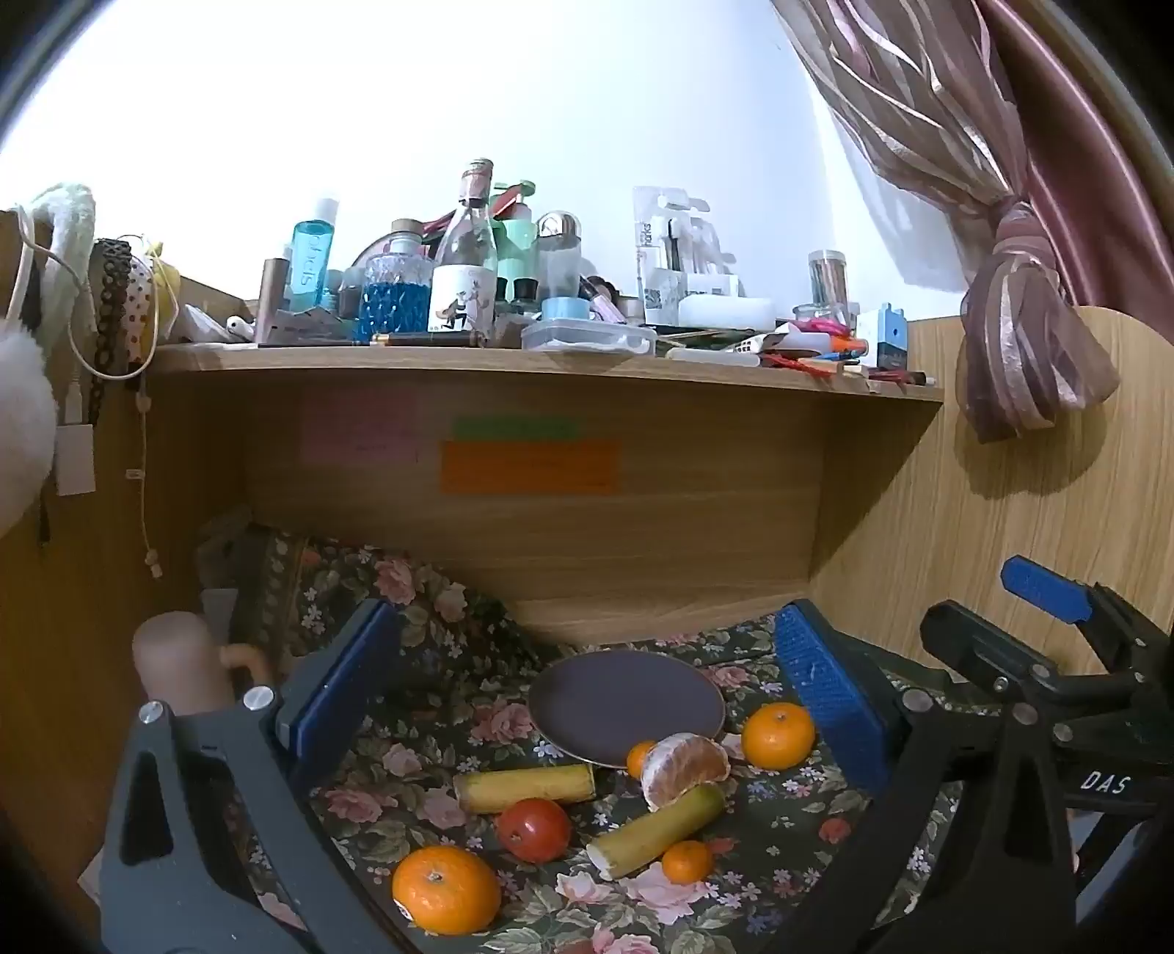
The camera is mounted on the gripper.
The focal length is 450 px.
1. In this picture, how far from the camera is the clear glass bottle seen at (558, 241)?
approx. 15.2 inches
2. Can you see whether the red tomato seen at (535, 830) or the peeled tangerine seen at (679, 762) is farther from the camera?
the peeled tangerine
